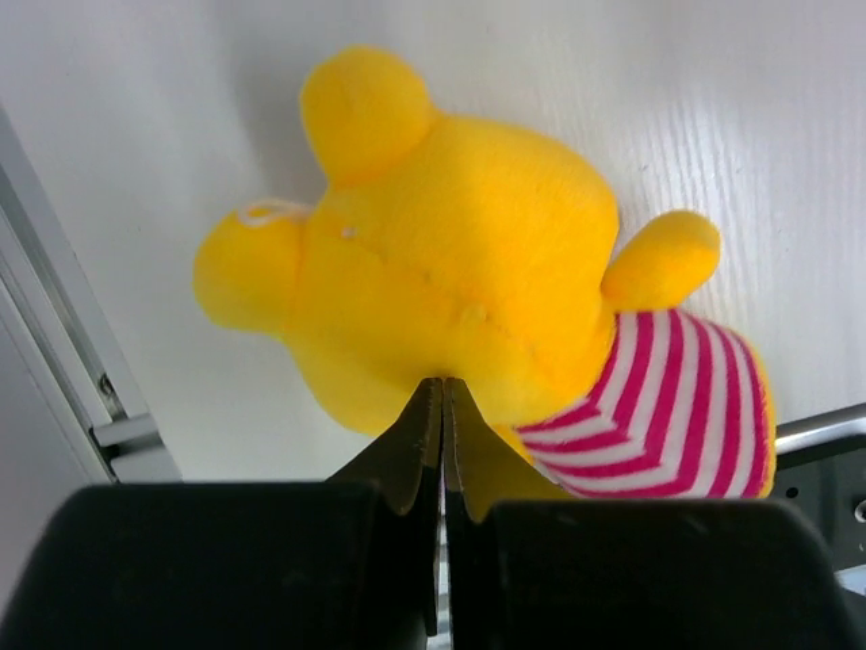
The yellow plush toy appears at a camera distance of 6 inches.
